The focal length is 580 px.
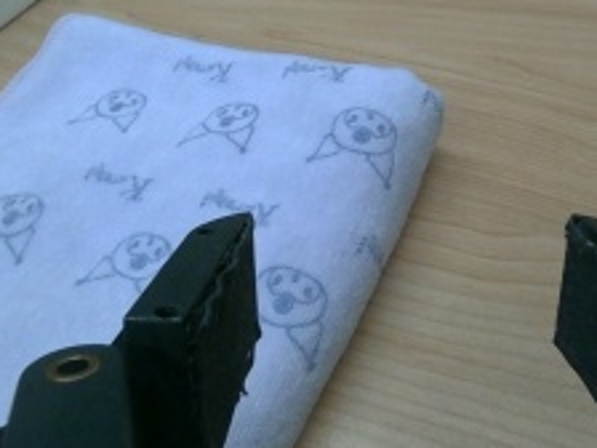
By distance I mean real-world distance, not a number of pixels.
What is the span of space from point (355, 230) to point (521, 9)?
0.172 m

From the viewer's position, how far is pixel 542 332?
16.3 cm

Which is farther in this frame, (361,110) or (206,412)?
(361,110)

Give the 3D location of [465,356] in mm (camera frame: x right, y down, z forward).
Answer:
(48, 38, 163)

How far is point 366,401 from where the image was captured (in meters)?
0.161

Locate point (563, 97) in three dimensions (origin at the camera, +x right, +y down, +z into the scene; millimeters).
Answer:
(108, -51, 224)

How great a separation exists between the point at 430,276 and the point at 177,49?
0.459 ft

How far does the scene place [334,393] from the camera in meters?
0.165

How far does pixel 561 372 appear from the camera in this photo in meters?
0.154

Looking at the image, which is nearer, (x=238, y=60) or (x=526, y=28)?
(x=238, y=60)

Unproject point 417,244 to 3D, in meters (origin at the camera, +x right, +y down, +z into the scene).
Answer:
(0.040, 0.007, 0.193)

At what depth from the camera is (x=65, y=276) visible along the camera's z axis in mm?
183

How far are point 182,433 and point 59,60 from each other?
21.8 centimetres

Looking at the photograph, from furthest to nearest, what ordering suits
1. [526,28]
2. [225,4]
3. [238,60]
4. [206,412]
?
1. [225,4]
2. [526,28]
3. [238,60]
4. [206,412]

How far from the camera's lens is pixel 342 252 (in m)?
0.165

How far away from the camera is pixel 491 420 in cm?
15.0

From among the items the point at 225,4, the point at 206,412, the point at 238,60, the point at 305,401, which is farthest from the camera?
the point at 225,4

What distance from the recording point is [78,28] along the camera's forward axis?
25.7cm

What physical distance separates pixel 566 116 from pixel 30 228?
197mm

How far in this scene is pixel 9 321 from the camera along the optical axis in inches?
6.95

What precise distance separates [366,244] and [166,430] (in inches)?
4.10

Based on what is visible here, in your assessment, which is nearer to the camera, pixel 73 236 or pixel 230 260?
pixel 230 260
